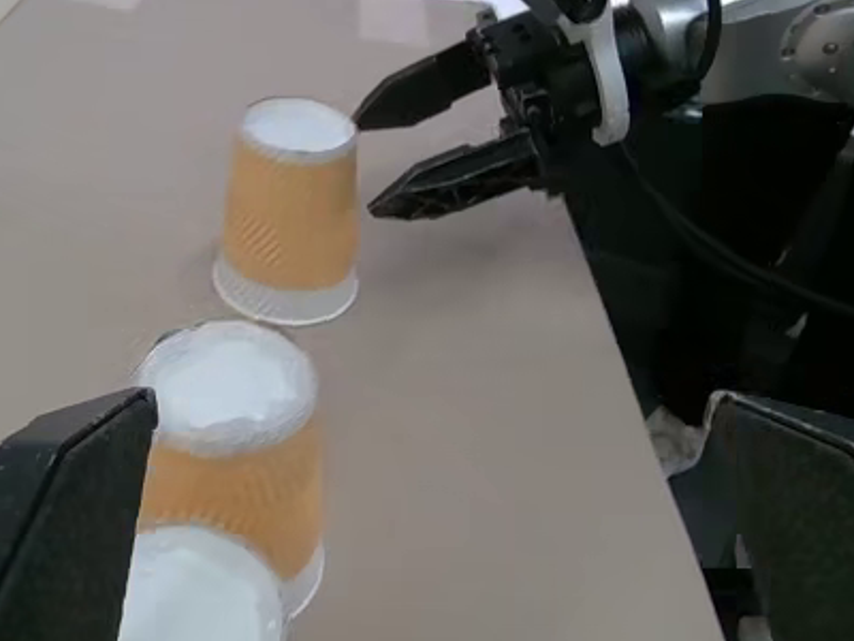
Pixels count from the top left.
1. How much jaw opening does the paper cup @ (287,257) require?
Approximately 55 millimetres.
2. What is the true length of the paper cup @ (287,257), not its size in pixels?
Approximately 97 millimetres.
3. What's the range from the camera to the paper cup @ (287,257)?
Approximately 361 millimetres.
